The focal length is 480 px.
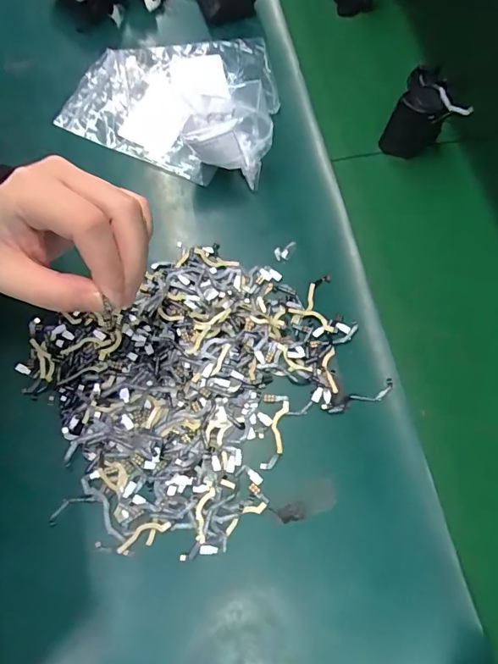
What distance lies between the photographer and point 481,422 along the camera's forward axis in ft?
1.193

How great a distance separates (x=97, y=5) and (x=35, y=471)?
44.6cm

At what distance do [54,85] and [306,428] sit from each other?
394 mm

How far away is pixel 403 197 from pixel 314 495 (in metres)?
0.288

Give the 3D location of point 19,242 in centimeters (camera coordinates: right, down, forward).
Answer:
(-11.6, -4.5, 24.1)

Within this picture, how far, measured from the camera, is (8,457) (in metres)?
0.335

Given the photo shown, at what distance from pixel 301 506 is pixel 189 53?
432mm

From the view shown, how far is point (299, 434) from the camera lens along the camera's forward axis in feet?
1.124

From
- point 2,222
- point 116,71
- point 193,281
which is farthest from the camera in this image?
point 116,71

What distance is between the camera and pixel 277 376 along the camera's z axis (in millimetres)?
356

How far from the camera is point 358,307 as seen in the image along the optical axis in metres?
0.368

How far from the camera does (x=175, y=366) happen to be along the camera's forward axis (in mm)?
347

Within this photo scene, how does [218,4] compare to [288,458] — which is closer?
[288,458]

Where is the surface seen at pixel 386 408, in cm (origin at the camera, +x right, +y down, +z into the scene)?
(10.2, 5.7, 35.1)

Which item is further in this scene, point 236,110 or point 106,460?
point 236,110

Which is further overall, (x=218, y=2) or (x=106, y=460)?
(x=218, y=2)

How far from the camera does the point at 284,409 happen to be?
1.138 feet

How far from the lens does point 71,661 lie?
11.84 inches

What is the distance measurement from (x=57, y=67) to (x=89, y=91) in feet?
0.161

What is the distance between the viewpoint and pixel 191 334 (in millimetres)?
359

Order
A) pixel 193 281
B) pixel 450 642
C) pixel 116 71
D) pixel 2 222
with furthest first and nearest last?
pixel 116 71, pixel 193 281, pixel 450 642, pixel 2 222

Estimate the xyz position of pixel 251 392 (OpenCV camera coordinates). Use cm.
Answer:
(0.2, 4.5, 35.0)

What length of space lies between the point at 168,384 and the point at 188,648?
6.65 inches
